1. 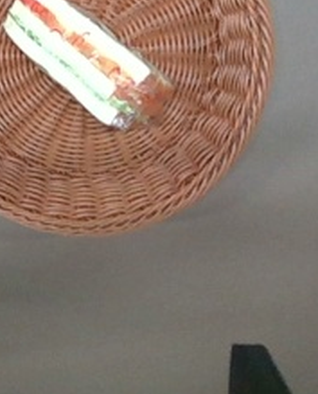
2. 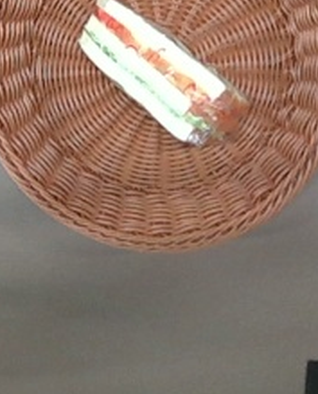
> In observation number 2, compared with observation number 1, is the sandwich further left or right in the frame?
right
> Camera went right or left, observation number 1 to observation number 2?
left
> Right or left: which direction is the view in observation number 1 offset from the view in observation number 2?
right
